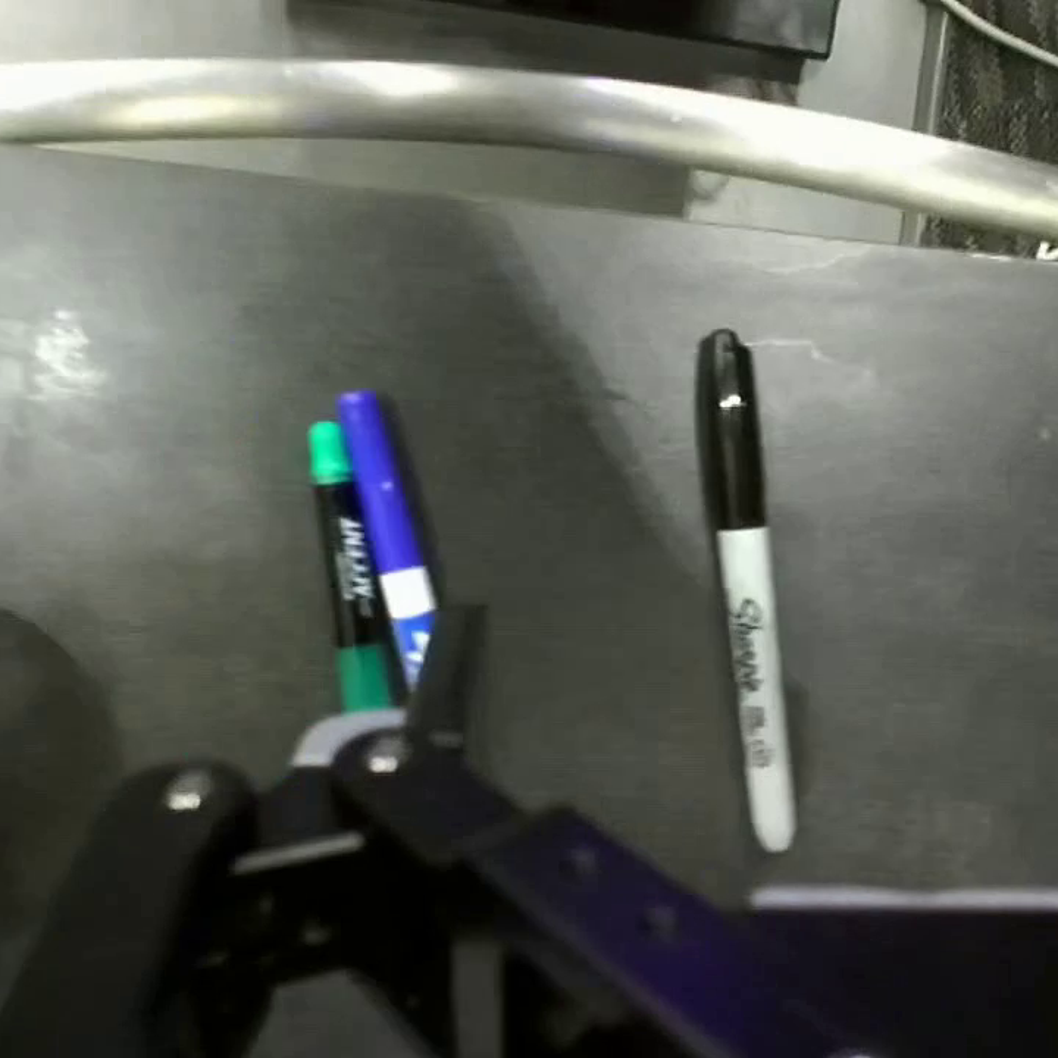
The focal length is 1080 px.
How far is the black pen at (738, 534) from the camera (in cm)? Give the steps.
Real span ≈ 13.5 cm
Endpoints: (720, 331), (767, 850)
Span in pixels = √((767 − 720)² + (850 − 331)²) = 521 px
Distance = focal length × real span ÷ span in pixels = 1080 × 13.5 ÷ 521 = 28.0 cm
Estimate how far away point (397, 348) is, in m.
0.277
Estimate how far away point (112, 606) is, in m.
0.282
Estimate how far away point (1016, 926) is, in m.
0.093
